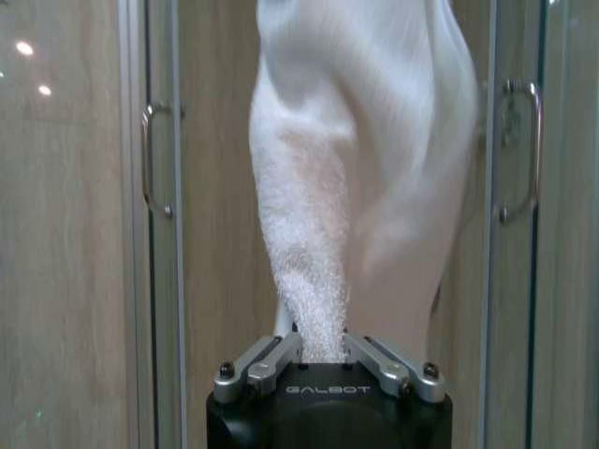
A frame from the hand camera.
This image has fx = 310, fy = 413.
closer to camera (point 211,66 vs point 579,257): Point 579,257.
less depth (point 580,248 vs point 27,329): Point 580,248.
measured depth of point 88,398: 32.7 inches.
